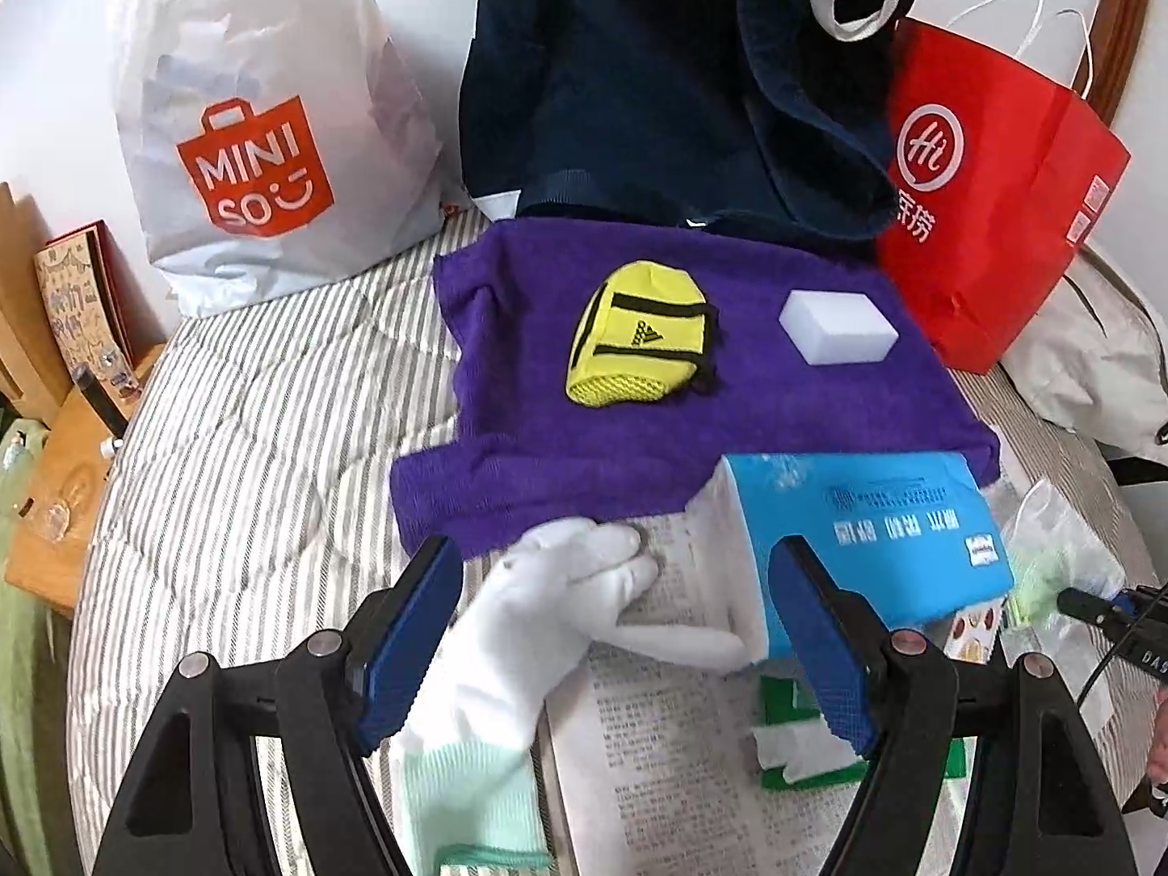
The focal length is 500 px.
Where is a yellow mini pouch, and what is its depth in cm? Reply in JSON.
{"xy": [640, 347], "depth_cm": 27.9}
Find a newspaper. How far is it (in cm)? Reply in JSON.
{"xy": [689, 764], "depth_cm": 16.8}
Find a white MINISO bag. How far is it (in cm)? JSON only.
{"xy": [253, 117], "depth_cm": 17.5}
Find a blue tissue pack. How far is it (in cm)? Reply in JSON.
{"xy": [875, 545], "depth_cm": 18.2}
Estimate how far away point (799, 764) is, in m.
0.15
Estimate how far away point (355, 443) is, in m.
0.24
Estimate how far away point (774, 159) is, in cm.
37.1
